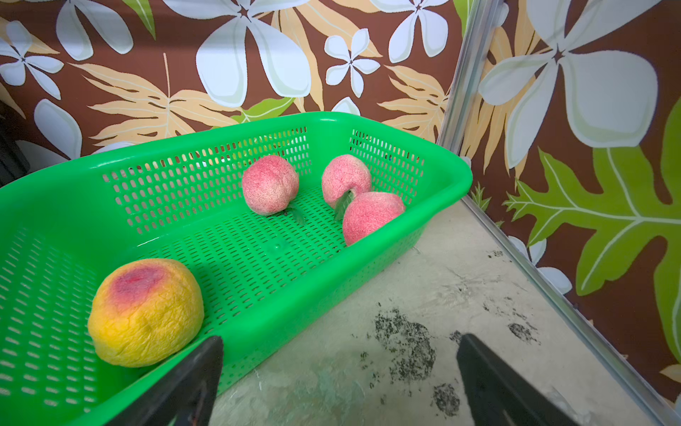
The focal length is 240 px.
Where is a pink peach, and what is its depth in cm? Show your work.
Position in the image: (374, 209)
Edge pixels: (342, 227), (396, 195)
Size in pixels = √((396 - 342)² + (227 - 195)²) = 63 px
Real size ≈ 6.6 cm
Depth = focal length · real size / size in pixels = 240 · 6.6 / 63 = 25.1 cm
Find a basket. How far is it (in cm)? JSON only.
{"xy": [110, 209], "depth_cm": 25.5}
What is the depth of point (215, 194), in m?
0.316
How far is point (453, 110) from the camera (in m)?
0.463
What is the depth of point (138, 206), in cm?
26.9
